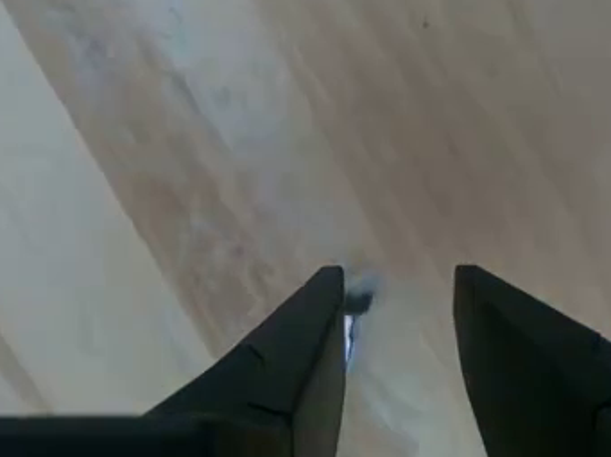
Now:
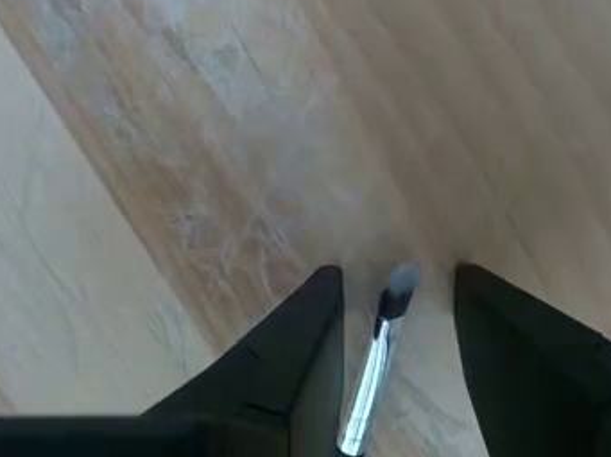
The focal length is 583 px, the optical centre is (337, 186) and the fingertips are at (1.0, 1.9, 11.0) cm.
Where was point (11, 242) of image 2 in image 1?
[41, 246]
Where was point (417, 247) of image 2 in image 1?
[375, 254]
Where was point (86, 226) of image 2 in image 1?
[108, 233]
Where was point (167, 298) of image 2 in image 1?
[168, 298]
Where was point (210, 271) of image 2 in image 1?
[203, 274]
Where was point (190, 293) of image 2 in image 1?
[187, 293]
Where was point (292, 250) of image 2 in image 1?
[272, 255]
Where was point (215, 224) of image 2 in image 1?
[209, 235]
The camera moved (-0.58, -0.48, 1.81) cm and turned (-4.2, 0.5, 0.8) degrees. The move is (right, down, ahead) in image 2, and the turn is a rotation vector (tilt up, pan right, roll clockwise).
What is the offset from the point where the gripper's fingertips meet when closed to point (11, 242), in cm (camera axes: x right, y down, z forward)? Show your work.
In image 1: (41, 246)
Lens distortion: small
Corrected for the turn = (41, 246) rotated by (4.2, -0.5, -0.8) degrees = (37, 207)
Shift in y = 207 - 242 = -35 px
Pixels from centre = 207 - 186 = 21 px
Depth = (focal length * move down - pixels from centre * move ahead) / shift = (583 * (-0.48) - 21 * 1.81) / (-35) = (-279.84 - 38.01) / (-35) = -317.85 / (-35) = 9.1 cm
Right of the camera = (x - centre x) * depth / focal length = (11 - 337) * 9.1 / 583 = -5.1 cm
Down from the camera = (y - centre y) * depth / focal length = (242 - 186) * 9.1 / 583 = 0.9 cm
Offset = (right, down, depth) - fingertips = (-5.1, 0.9, 9.1) - (1.0, 1.9, 11.0) = (-6.1, -1.0, -1.9) cm
Between the fingers? no
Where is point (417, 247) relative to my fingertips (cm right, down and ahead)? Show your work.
In image 1: (375, 254)
Lens distortion: small
Corrected for the turn = (375, 254) rotated by (4.2, -0.5, -0.8) degrees = (370, 210)
Shift in x = 370 - 417 = -47 px
Pixels from centre = 370 - 337 = 33 px
Depth = (focal length * move right - pixels from centre * move ahead) / shift = (583 * (-0.58) - 33 * 1.81) / (-47) = (-338.14 - 59.73) / (-47) = -397.87 / (-47) = 8.5 cm
Right of the camera = (x - centre x) * depth / focal length = (417 - 337) * 8.5 / 583 = 1.2 cm
Down from the camera = (y - centre y) * depth / focal length = (247 - 186) * 8.5 / 583 = 0.9 cm
Offset = (right, down, depth) - fingertips = (1.2, 0.9, 8.5) - (1.0, 1.9, 11.0) = (0.2, -1.0, -2.5) cm
Between the fingers? no
